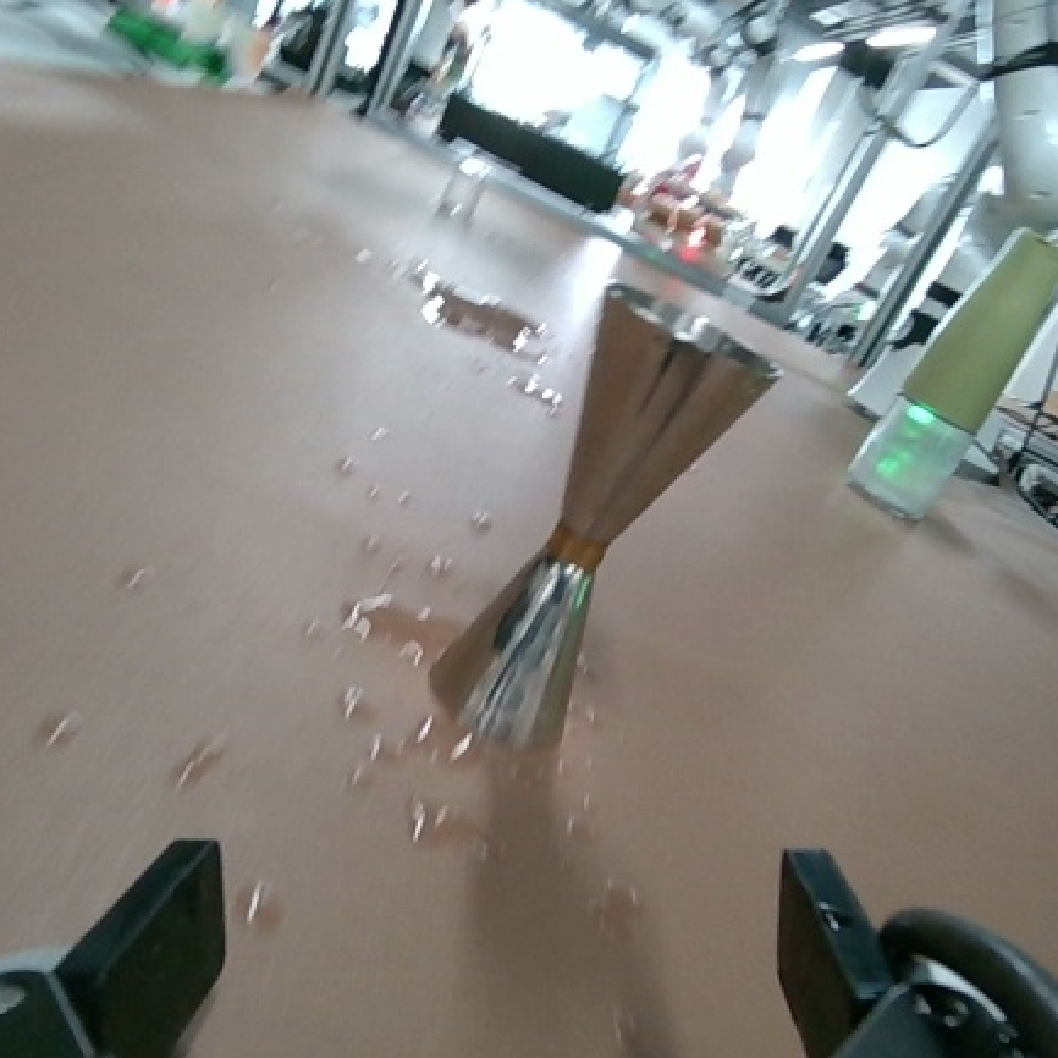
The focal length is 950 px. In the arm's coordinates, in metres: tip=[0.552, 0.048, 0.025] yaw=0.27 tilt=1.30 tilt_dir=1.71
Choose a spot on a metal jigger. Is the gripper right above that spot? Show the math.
Metal jigger: at (670, 379)
Where the gripper would land: (446, 1001)
Offset right in the image ≈ 0.004 m
Offset up in the image ≈ 0.083 m
Image right, in the arm's axes = (cos(yaw), sin(yaw)) = (cos(0.27), sin(0.27)) = (0.964, 0.267)
Image up, in the arm's axes = (-sin(yaw), cos(yaw)) = (-0.267, 0.964)
Move = offset right · image right + offset up · image up = 0.004 · (0.964, 0.267) + 0.083 · (-0.267, 0.964) = (-0.018, 0.081) m
Goal = tip + move = (0.552, 0.048) + (-0.018, 0.081) = (0.534, 0.129) m
Length of the move = √((-0.018)² + 0.081²) = 0.083 m
Lined up (within 0.02 m)? 0.083 ≥ 0.02, so no
